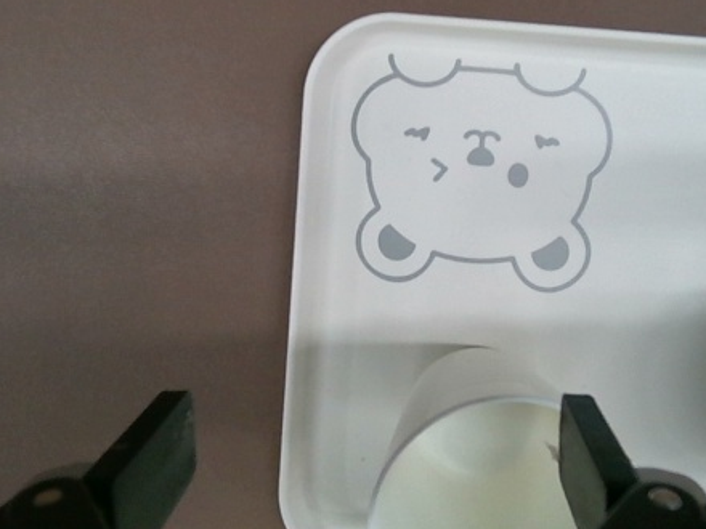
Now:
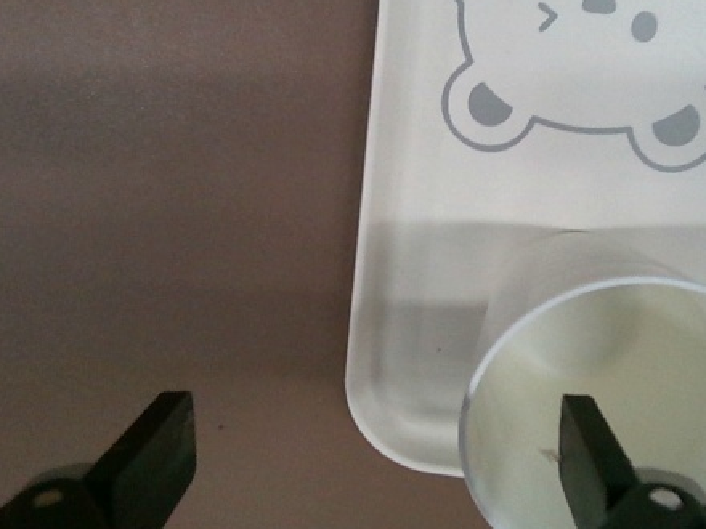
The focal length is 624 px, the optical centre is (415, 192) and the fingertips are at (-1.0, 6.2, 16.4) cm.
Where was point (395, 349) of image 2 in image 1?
[324, 459]
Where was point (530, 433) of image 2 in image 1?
out of view
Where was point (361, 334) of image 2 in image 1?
[293, 445]
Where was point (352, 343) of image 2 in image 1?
[284, 456]
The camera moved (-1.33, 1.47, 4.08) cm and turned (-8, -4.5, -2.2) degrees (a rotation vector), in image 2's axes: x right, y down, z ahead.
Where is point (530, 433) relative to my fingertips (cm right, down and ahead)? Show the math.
Match in image 1: out of view, so can't triangulate
Depth by eye: about 18.6 cm
Right of the camera = (x - centre x) * depth / focal length = (530 - 415) * 18.6 / 624 = 3.4 cm
Down from the camera = (y - centre y) * depth / focal length = (433 - 192) * 18.6 / 624 = 7.2 cm
Offset = (right, down, depth) - fingertips = (3.4, 7.2, 18.6) - (-1.0, 6.2, 16.4) = (4.4, 1.0, 2.2) cm
Would the fingertips close on that exact spot? no
